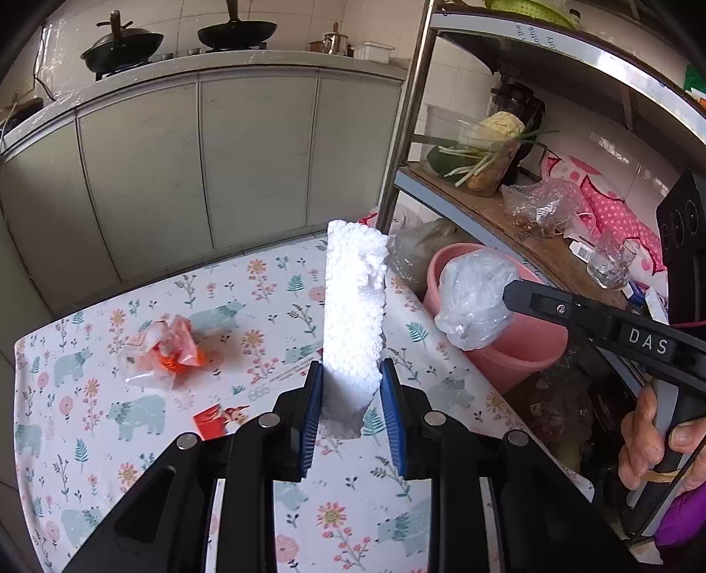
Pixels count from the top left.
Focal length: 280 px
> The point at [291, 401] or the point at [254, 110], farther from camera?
The point at [254, 110].
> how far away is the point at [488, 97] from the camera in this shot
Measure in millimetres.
650 mm.
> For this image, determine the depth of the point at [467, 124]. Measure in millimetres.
424 mm.
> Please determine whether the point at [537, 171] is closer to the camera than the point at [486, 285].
No.
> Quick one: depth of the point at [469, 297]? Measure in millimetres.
157 mm.
